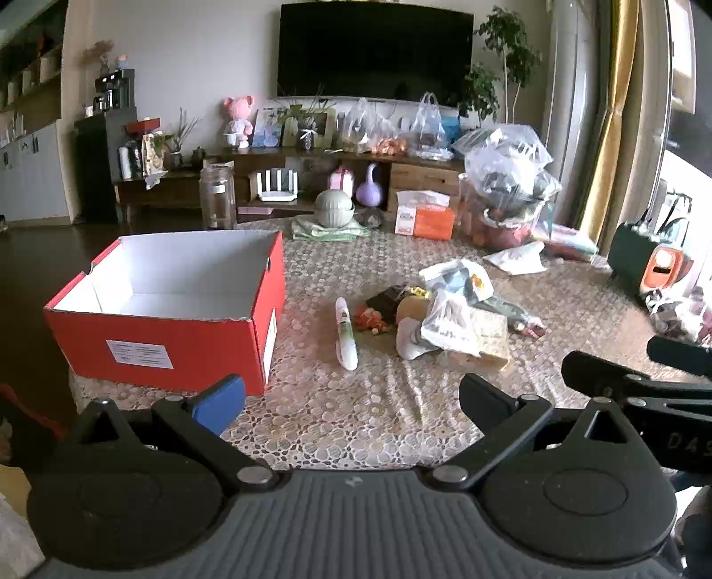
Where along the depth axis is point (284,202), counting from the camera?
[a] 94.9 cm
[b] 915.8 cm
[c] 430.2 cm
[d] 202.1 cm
[d] 202.1 cm
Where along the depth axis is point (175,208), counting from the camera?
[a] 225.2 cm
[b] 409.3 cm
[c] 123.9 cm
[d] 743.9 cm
[a] 225.2 cm
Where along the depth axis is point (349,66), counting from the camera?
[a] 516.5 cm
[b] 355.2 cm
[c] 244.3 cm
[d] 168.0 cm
[d] 168.0 cm
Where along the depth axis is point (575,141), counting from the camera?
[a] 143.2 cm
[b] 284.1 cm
[a] 143.2 cm
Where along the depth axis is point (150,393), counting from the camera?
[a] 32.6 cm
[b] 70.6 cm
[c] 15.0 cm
[a] 32.6 cm
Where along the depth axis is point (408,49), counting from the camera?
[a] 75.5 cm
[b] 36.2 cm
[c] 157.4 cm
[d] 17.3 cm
[c] 157.4 cm
